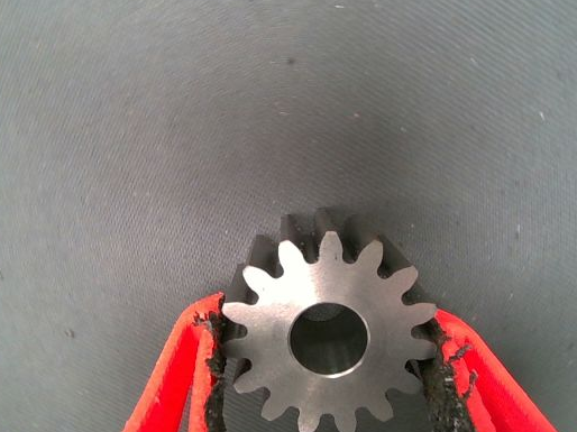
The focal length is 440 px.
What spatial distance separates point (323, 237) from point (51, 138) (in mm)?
70

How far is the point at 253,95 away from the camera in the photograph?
0.331 feet

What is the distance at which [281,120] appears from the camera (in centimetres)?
10.2

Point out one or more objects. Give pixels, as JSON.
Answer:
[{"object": "smaller gear", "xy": [328, 336]}]

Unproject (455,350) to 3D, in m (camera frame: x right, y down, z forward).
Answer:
(0.030, 0.024, 0.079)

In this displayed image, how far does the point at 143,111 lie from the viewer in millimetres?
101

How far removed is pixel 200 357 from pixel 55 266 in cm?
5.5

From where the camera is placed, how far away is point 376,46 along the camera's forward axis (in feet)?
0.326

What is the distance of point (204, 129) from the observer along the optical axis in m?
0.102

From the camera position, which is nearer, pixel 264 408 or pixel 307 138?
pixel 264 408

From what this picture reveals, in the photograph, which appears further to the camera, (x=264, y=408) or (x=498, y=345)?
(x=498, y=345)

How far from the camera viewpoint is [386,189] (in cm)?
10.6

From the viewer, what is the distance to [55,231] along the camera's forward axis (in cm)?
10.6

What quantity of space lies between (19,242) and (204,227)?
0.152ft

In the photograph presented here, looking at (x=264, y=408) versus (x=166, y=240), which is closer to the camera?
(x=264, y=408)

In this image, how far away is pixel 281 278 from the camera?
0.079 meters

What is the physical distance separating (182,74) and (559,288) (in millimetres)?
107

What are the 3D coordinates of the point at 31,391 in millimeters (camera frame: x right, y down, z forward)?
(-68, 47, 115)
